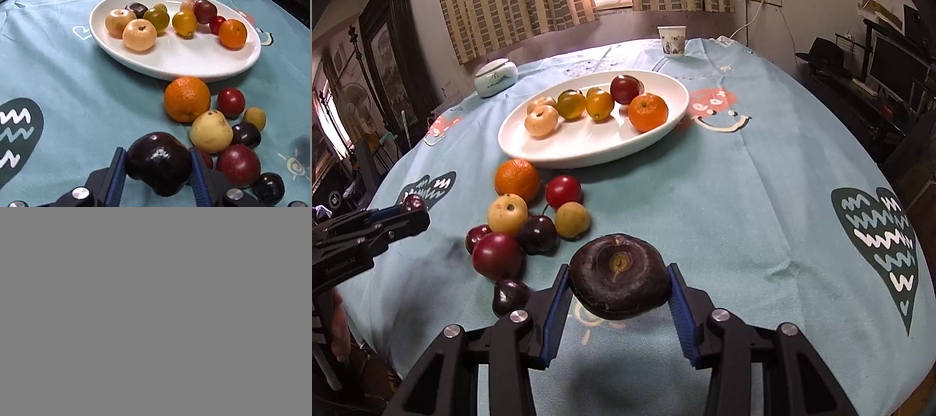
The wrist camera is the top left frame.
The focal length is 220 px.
Is the white oval plate at pixel (178, 57) nearer to the camera than the yellow pear at pixel (211, 132), or the other way round?
yellow pear
the dark purple plum at pixel (159, 163) how wide
Use centimetres. A rough figure will do.
3
What distance is the orange tangerine at pixel (232, 34) from the camera at? Use centimetres. A rough figure will do.
29
